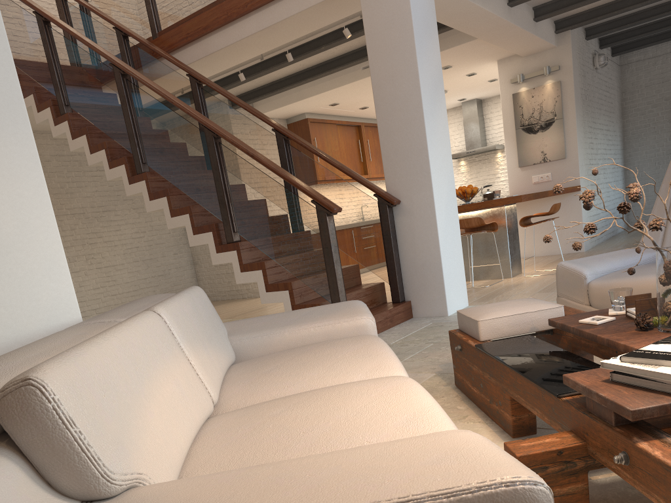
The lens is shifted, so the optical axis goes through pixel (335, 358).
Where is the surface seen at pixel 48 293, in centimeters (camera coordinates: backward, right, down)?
(-220, -110, -25)

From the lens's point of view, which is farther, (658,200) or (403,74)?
(403,74)

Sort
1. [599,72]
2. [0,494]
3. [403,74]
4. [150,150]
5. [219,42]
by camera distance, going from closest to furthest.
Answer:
[0,494] < [403,74] < [150,150] < [219,42] < [599,72]

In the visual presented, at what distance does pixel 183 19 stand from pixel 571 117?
5.11m

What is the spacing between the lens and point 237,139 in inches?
182

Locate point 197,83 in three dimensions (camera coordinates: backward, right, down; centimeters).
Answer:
(-582, -141, -280)

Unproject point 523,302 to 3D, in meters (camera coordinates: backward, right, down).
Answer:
(-2.72, 0.89, -0.26)

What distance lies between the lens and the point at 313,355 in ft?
7.40

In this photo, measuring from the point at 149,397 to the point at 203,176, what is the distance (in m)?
3.98

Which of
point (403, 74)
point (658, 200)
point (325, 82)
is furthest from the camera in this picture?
point (325, 82)

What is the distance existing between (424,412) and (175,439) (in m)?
0.62

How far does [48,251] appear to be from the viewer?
7.20ft

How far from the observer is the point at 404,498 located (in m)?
0.81

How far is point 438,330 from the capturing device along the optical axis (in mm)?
4478

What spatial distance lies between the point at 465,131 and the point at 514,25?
4.74 m

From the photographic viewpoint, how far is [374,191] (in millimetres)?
4959

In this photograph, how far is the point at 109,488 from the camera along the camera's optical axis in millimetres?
1037

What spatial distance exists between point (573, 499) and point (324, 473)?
966 mm

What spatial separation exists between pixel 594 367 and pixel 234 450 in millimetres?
1239

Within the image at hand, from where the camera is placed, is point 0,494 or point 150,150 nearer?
point 0,494

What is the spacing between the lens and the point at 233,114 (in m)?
5.69

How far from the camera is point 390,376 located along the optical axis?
1.88 m

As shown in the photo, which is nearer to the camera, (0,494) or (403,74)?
(0,494)
